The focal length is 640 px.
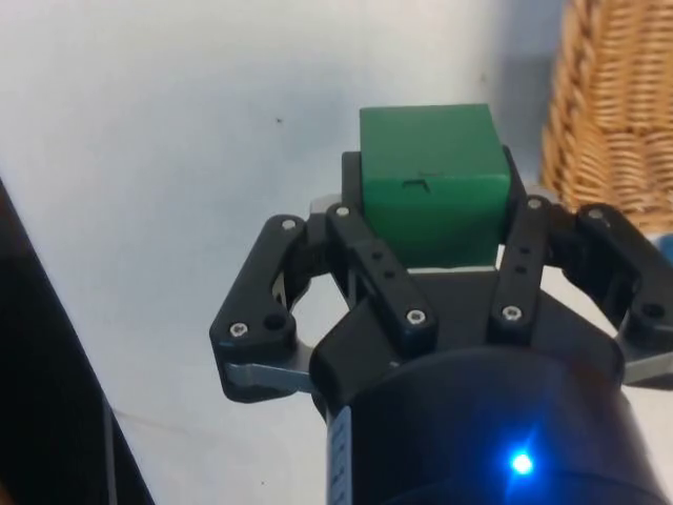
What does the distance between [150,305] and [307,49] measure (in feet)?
0.76

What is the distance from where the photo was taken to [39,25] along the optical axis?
333 mm

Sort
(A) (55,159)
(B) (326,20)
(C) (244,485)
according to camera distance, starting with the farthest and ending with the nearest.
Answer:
(C) (244,485)
(A) (55,159)
(B) (326,20)

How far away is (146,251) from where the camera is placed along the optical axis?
0.44 metres

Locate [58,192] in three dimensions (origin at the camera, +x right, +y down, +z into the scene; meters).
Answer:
(-0.176, -0.045, 0.406)

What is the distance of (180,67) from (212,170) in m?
0.07

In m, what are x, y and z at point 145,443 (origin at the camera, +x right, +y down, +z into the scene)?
(-0.180, 0.168, 0.601)

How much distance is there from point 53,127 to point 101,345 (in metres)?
0.20

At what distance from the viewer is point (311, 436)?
0.58m

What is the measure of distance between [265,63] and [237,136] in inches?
1.93

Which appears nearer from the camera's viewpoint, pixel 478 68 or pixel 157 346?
pixel 478 68

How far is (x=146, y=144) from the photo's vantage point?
37.9cm

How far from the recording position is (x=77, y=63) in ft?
1.14

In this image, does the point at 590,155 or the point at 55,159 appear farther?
the point at 55,159

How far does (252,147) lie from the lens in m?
0.38

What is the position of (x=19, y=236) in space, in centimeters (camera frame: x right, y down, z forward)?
(-21.9, -1.9, 44.4)

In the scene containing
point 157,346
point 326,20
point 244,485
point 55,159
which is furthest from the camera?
point 244,485

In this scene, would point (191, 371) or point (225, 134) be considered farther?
point (191, 371)

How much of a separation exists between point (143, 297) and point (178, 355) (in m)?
0.07

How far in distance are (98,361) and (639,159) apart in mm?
418

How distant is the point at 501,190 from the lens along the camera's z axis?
0.18 m

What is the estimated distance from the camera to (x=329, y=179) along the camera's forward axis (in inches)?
15.43

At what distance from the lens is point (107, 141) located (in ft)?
1.24
